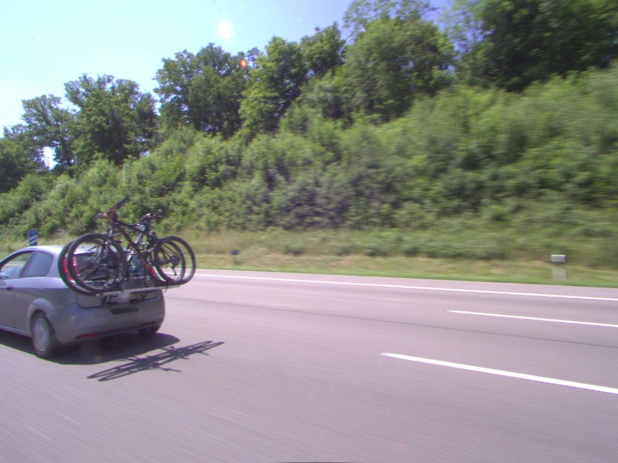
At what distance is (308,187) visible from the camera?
26.2 m

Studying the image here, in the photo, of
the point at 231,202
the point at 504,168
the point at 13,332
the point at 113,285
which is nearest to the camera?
the point at 113,285

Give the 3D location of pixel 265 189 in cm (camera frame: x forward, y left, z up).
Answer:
(2807, 321, 300)

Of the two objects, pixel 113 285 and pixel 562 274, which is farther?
pixel 562 274

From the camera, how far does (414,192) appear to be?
22.1 m

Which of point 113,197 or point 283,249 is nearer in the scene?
point 283,249

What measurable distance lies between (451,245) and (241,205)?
16812 millimetres

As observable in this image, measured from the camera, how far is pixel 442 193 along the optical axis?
69.3 ft

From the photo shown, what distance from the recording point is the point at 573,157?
1884 cm

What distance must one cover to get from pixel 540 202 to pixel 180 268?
19.2 meters

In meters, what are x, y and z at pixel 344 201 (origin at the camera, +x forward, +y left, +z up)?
(23.69, -2.21, 1.81)

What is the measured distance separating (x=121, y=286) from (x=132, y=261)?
15.5 inches

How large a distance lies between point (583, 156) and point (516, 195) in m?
3.34

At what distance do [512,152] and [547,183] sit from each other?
3434mm

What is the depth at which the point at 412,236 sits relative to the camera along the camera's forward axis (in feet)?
65.6

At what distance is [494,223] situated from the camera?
61.2 ft

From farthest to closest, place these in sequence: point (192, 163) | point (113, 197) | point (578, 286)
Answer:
point (113, 197) > point (192, 163) > point (578, 286)

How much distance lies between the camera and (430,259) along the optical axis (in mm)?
18406

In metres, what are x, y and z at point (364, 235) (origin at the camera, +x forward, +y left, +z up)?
(21.64, -3.15, -0.21)

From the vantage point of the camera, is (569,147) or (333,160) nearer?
(569,147)

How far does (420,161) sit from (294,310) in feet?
57.2

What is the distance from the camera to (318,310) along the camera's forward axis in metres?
8.57

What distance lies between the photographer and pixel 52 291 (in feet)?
16.1
